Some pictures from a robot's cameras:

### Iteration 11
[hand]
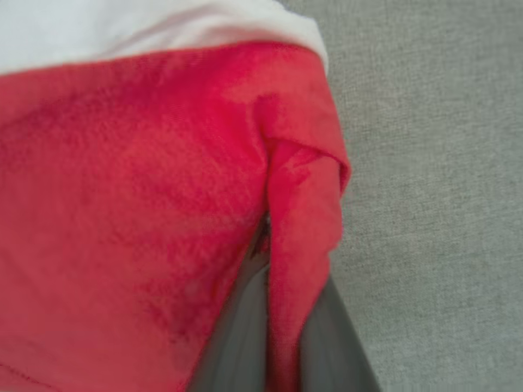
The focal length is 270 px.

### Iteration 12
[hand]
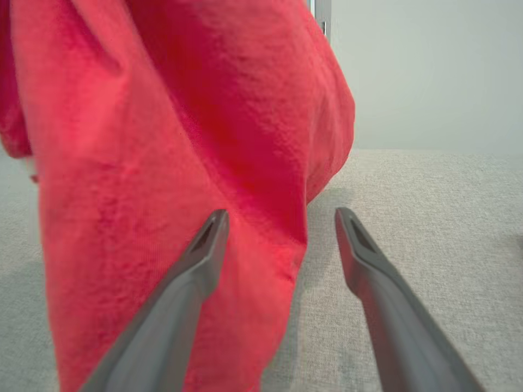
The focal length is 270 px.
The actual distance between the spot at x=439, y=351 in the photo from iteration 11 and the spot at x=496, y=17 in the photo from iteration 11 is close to 144 millimetres.
